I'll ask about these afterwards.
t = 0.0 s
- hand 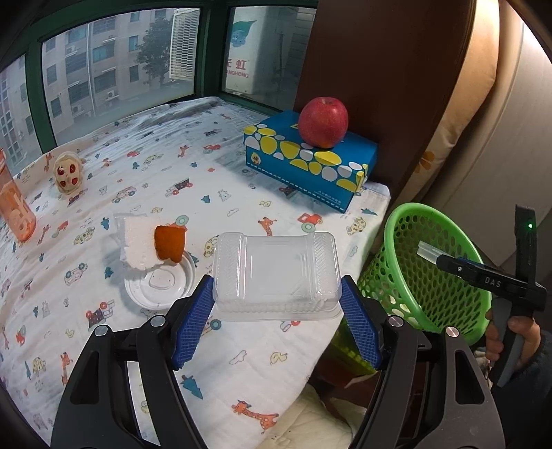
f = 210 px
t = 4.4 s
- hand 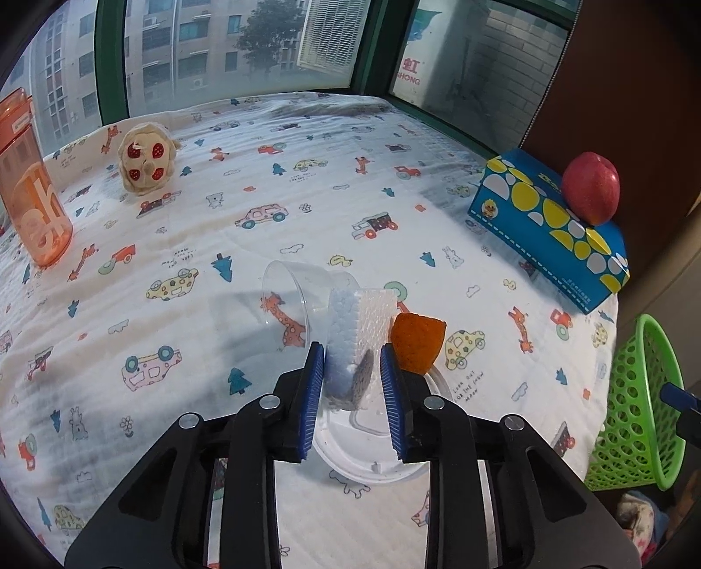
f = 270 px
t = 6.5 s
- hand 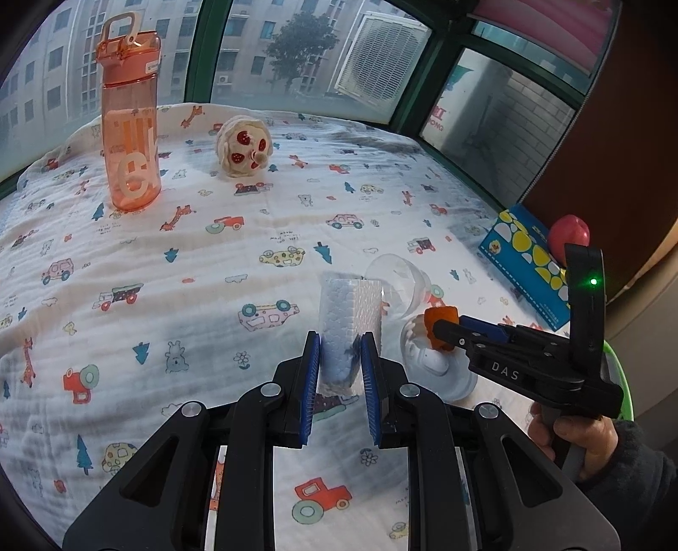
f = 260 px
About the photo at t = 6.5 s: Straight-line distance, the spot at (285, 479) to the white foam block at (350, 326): 127 mm.
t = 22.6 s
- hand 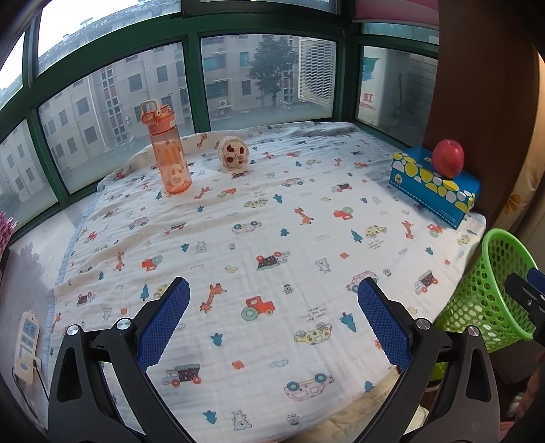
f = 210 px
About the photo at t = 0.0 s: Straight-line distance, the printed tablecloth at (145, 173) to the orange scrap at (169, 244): 232 mm.
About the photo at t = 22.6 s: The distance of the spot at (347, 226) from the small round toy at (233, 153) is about 325 mm.
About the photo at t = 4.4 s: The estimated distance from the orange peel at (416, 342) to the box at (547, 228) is 226 mm.
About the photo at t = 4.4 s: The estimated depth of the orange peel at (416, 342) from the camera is 152 mm.
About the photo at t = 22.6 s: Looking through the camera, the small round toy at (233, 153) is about 507 mm away.
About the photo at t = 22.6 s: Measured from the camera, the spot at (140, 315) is 72 mm away.
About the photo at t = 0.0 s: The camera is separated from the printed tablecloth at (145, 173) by 367 mm.
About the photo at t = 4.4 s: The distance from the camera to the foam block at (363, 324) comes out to 121 mm.
